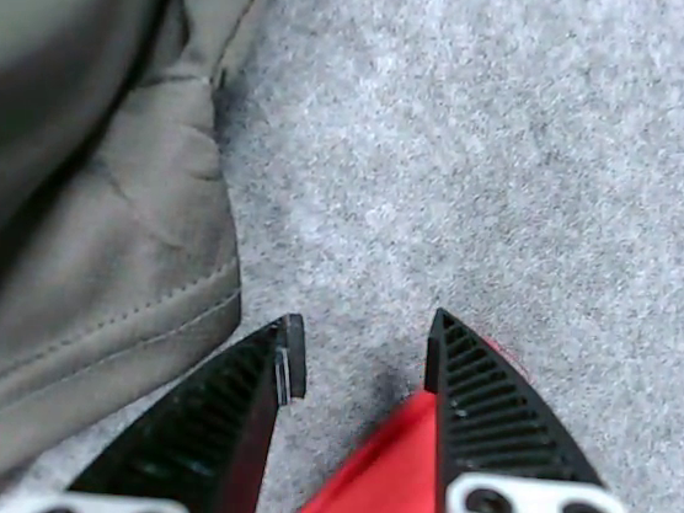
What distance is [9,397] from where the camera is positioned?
0.114 metres

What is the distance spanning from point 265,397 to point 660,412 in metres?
0.134

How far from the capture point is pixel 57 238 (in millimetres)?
116

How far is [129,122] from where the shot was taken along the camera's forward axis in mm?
123

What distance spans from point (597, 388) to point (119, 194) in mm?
143

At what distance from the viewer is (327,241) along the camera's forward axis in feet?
0.460

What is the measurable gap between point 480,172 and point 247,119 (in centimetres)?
6.2

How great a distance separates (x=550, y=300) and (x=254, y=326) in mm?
84

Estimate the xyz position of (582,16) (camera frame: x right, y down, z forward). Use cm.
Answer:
(6.4, -6.4, 15.0)

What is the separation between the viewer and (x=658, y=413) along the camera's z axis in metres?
0.178

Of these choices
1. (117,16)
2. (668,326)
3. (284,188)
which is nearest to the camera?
(117,16)

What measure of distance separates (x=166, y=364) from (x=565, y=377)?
112 mm

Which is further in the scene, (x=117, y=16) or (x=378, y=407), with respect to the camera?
(x=378, y=407)

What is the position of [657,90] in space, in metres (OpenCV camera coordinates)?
(0.089, -0.047, 0.160)

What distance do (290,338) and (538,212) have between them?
0.260ft

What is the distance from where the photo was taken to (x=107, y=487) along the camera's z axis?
0.079 m

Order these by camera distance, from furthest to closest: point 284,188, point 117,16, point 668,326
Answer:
point 668,326
point 284,188
point 117,16

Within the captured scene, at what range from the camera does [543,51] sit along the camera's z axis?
149 millimetres

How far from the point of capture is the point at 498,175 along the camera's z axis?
150 mm

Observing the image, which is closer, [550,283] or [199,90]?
[199,90]

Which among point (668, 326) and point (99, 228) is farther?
point (668, 326)

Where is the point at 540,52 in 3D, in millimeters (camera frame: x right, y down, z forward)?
(52, -54, 149)

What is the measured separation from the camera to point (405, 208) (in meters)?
0.145
